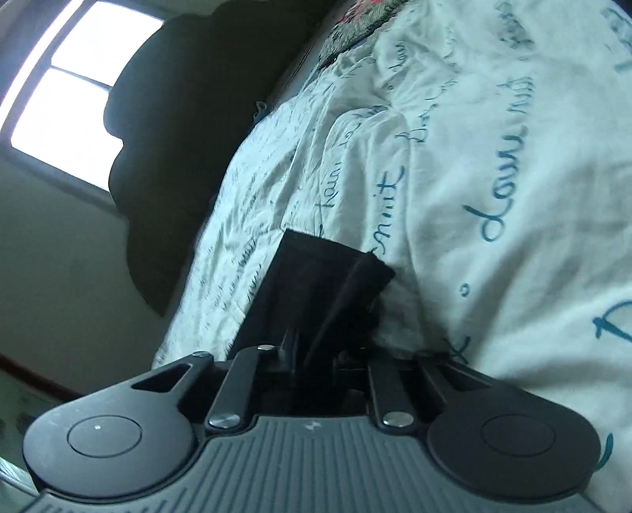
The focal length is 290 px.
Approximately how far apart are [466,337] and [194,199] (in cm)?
140.8

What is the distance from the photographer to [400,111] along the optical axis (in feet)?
0.543

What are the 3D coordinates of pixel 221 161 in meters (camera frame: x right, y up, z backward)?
(-0.441, 0.486, -1.324)

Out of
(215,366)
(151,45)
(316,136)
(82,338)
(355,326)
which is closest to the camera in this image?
(215,366)

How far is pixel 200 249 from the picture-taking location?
609 mm

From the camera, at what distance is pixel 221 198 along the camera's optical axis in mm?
644

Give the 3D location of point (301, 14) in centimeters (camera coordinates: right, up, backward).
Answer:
(-5.8, 146.0, -127.3)

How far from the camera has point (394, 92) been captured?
0.182m

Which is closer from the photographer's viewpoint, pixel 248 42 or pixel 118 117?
pixel 118 117

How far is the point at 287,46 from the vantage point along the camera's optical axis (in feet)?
4.262

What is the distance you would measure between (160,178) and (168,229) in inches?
9.74

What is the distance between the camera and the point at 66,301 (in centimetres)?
113.7

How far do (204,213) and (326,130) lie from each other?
48.01 inches

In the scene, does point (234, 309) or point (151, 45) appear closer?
point (234, 309)

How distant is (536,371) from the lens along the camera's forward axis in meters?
0.065

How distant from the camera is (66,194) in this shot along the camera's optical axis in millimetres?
1077

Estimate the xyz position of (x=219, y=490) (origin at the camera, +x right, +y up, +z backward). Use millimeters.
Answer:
(-15, -38, -36)

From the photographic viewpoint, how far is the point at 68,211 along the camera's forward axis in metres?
1.092

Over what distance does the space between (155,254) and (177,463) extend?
1455 millimetres

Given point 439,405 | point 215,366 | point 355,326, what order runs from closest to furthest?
point 439,405, point 215,366, point 355,326

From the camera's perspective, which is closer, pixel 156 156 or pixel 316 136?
pixel 316 136

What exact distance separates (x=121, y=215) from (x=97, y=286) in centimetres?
39.0

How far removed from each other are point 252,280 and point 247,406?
19.1 centimetres
